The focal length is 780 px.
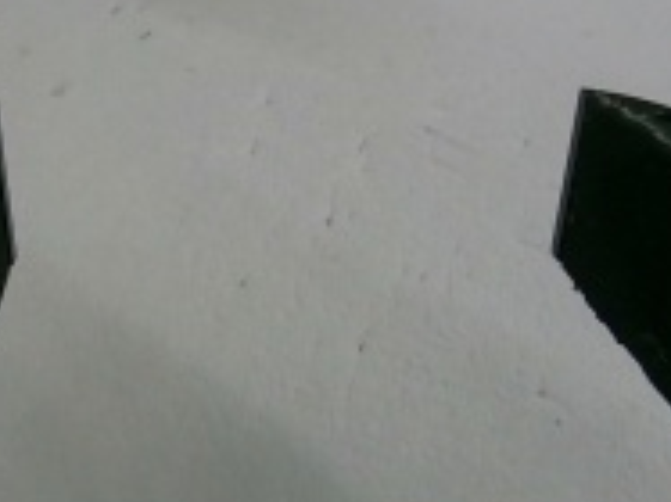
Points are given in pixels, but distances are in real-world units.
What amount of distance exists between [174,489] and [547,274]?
0.099 metres

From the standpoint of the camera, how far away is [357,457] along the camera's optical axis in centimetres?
15.6

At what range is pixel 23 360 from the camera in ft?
0.501

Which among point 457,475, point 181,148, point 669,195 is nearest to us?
point 669,195

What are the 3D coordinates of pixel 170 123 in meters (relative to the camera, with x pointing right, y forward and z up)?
(-0.043, 0.198, 0.033)

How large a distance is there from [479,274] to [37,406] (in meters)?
0.102

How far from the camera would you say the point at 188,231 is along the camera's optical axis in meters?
0.179

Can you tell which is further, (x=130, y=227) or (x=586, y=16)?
(x=586, y=16)

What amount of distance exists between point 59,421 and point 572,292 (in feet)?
0.384

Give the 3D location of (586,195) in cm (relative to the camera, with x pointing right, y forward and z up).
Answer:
(3.3, 11.1, 0.8)

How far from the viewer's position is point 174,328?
6.44 inches

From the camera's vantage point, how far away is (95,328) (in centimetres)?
16.0

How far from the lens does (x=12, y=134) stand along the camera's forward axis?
7.31 inches

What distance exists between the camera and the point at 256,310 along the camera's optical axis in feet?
0.559

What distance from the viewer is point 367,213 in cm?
19.2

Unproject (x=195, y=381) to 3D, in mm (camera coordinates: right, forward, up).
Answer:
(-29, 158, -26)

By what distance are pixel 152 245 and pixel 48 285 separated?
0.082 feet

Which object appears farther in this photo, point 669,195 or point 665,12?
point 665,12

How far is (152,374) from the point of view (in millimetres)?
157

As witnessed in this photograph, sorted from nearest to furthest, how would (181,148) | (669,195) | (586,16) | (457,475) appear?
(669,195) → (457,475) → (181,148) → (586,16)

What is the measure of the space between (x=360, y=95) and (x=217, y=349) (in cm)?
8.9

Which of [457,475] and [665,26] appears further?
[665,26]

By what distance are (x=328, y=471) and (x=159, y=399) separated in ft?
0.116
